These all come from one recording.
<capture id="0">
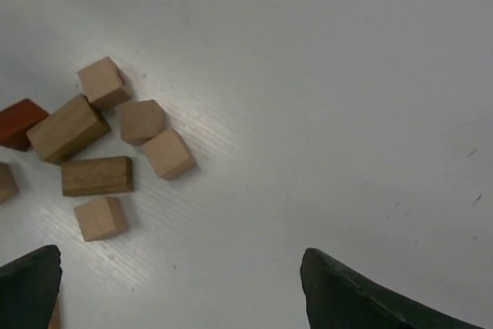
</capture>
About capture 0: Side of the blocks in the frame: left.
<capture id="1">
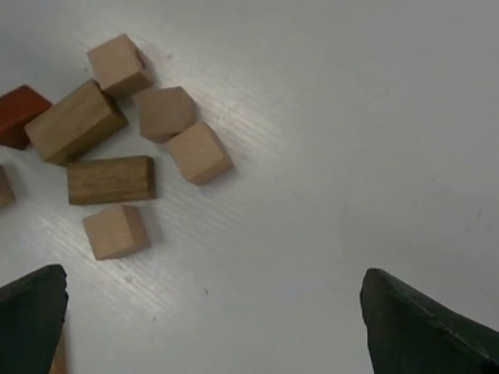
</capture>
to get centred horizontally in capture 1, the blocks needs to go right.
